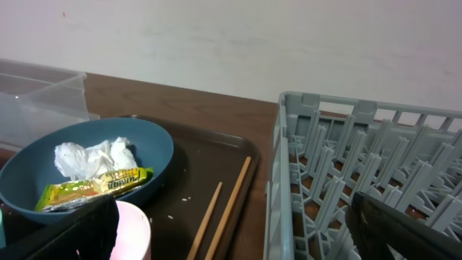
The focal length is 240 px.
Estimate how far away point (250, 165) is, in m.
0.381
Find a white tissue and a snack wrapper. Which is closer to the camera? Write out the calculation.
White tissue: at (82, 162), depth ≈ 33.2 cm
Snack wrapper: at (65, 196), depth ≈ 27.8 cm
Depths: 27.8 < 33.2
Closer: snack wrapper
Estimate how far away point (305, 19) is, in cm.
50.9
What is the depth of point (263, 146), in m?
0.441
